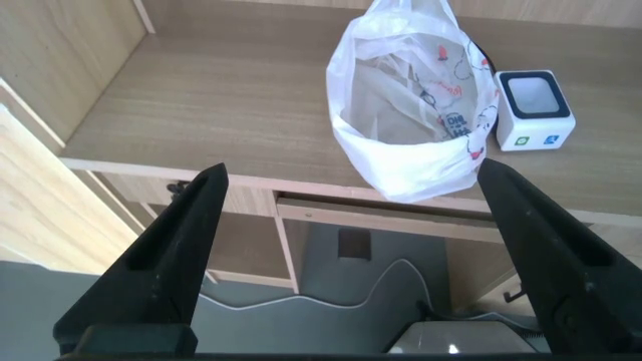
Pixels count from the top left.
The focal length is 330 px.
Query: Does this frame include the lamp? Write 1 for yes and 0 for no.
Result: 0
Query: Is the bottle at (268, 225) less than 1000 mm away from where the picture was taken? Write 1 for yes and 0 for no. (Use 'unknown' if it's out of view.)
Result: unknown
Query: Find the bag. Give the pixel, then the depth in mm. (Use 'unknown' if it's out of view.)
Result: (416, 110), 534 mm
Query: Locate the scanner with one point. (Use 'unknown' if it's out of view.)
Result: (535, 108)
